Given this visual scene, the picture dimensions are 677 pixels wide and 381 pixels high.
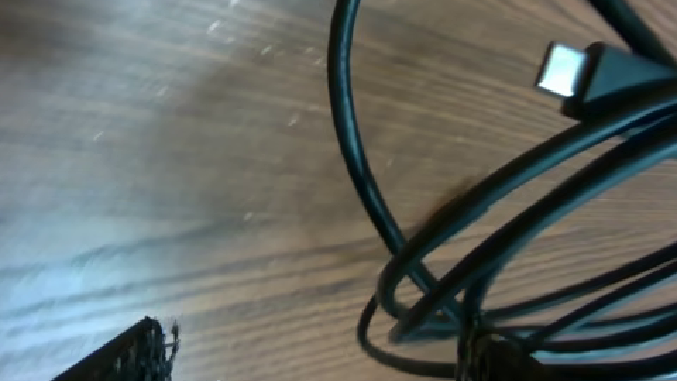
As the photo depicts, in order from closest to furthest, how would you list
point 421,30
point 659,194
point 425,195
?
point 421,30 < point 425,195 < point 659,194

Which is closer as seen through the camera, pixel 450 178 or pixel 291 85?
pixel 291 85

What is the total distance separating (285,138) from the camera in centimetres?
17.9

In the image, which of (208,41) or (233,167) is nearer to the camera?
(208,41)

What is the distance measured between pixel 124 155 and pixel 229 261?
0.061 metres

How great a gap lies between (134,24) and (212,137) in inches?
1.76

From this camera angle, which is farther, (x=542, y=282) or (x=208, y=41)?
(x=542, y=282)

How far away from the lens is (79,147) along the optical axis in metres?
0.142

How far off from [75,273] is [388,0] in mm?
153

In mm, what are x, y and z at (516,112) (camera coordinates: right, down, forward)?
(93, -41, 242)

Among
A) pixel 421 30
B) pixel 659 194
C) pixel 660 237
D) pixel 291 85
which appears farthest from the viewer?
pixel 660 237

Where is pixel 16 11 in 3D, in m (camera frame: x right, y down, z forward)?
(-0.089, -0.049, 0.121)

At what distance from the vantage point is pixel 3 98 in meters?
0.126

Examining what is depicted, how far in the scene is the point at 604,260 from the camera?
14.14 inches

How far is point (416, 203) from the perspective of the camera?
0.230 metres

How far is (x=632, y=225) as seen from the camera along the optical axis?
1.185ft

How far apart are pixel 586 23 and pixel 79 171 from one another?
250 millimetres

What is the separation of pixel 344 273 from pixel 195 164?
9.4cm

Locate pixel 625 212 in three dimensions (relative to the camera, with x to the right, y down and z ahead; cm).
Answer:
(21.4, 1.6, 34.9)

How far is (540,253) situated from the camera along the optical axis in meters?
0.308

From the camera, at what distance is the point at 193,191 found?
0.167 metres

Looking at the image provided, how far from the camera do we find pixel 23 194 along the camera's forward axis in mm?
138

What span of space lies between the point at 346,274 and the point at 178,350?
83mm
